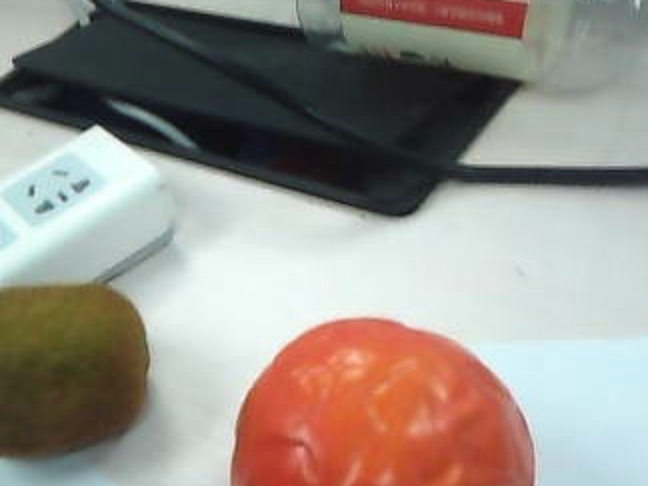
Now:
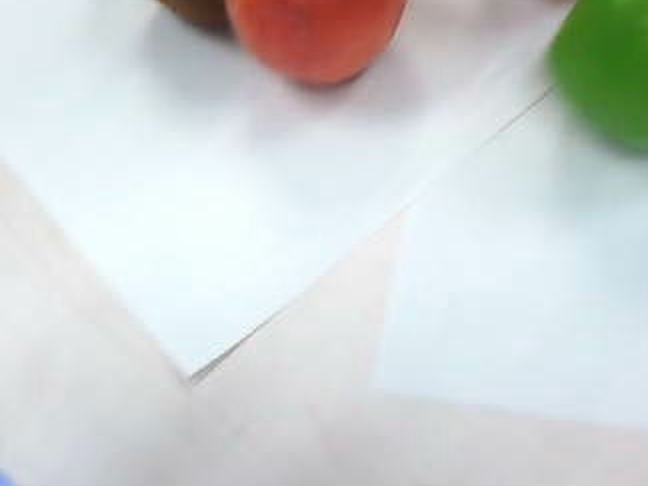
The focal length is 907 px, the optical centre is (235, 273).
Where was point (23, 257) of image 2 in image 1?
out of view
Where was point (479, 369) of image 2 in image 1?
out of view
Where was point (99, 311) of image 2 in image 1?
out of view
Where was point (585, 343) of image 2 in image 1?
out of view
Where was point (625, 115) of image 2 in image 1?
out of view
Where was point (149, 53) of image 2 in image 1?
out of view
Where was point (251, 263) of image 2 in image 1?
out of view
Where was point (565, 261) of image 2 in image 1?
out of view
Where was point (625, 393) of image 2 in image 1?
out of view
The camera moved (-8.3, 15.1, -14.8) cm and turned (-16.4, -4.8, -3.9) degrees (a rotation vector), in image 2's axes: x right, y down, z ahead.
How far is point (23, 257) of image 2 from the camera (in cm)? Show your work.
In image 1: out of view, so can't triangulate
Depth by eye ~ 40.0 cm
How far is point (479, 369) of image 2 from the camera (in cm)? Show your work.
In image 1: out of view, so can't triangulate
Depth by eye ~ 32.3 cm
